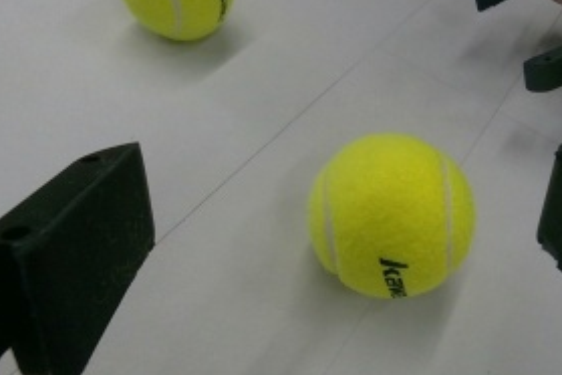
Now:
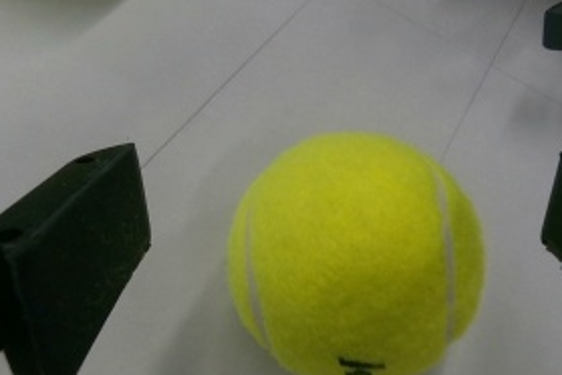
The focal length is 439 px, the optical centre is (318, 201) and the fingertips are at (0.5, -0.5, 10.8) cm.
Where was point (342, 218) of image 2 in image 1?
[383, 172]
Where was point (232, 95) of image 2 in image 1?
[302, 124]
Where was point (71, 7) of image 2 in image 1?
[193, 63]
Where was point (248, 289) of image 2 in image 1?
[325, 219]
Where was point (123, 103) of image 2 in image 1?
[225, 128]
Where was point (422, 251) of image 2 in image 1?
[430, 192]
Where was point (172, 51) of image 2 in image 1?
[260, 94]
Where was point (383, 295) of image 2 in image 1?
[407, 215]
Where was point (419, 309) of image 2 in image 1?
[429, 226]
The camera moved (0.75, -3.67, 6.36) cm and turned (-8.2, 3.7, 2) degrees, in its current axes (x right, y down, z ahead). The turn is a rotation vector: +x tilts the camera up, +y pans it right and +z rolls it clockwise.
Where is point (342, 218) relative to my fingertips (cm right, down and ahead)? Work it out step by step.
Match in image 1: (383, 172)
Lens distortion: small
Corrected for the turn = (383, 172) rotated by (8.2, -3.7, -2) degrees = (353, 106)
Parallax in y = 106 − 218 = -112 px
Pixels from centre = 106 − 201 = -95 px
Depth = (focal length × move down − pixels from centre × move ahead) ÷ parallax = (439 × (-3.67) − (-95) × 6.36) ÷ (-112) = (-1611.13 − (-604.2)) ÷ (-112) = -1006.93 ÷ (-112) = 9.0 cm
Right of the camera = (x − centre x) × depth ÷ focal length = (342 − 318) × 9.0 ÷ 439 = 0.5 cm
Down from the camera = (y − centre y) × depth ÷ focal length = (218 − 201) × 9.0 ÷ 439 = 0.3 cm
From the fingertips = (right, down, depth) − fingertips = (0.5, 0.3, 9.0) − (0.5, -0.5, 10.8) = (0.0, 0.8, -1.8) cm
Is that point where the fingertips would close? yes
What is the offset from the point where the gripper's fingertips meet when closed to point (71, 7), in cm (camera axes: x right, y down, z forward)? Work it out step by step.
Match in image 1: (193, 63)
Lens distortion: small
Corrected for the turn = (193, 63) rotated by (8.2, -3.7, -2) degrees = (147, -8)
Parallax in x = 147 − 71 = 76 px
Pixels from centre = 147 − 318 = -171 px
Depth = (focal length × move right − pixels from centre × move ahead) ÷ parallax = (439 × 0.75 − (-171) × 6.36) ÷ 76 = (329.25 − (-1087.56)) ÷ 76 = 1416.81 ÷ 76 = 18.6 cm
Right of the camera ≈ -10.5 cm
Down from the camera ≈ -8.4 cm
From the fingertips = (right, down, depth) − fingertips = (-10.5, -8.4, 18.6) − (0.5, -0.5, 10.8) = (-11.0, -7.9, 7.8) cm
Is that point where the fingertips would close? no
